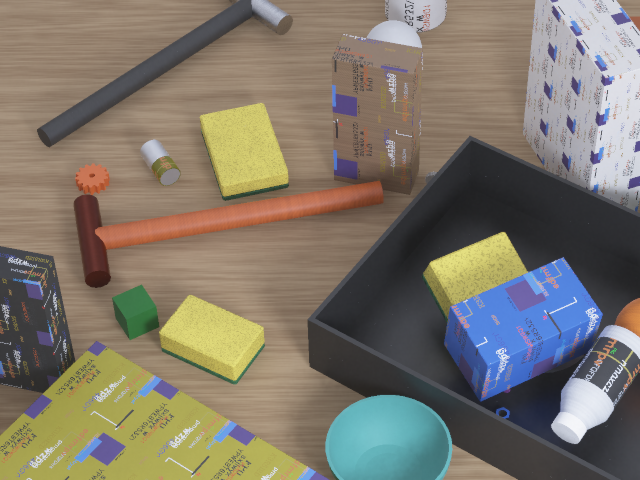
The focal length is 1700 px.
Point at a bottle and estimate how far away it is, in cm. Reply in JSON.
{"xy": [598, 383], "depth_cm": 157.3}
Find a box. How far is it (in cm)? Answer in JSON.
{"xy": [521, 328], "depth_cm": 159.5}
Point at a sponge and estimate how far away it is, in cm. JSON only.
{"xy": [212, 339], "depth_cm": 167.9}
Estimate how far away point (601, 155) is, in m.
1.729
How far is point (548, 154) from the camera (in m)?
1.846
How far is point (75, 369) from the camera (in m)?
1.627
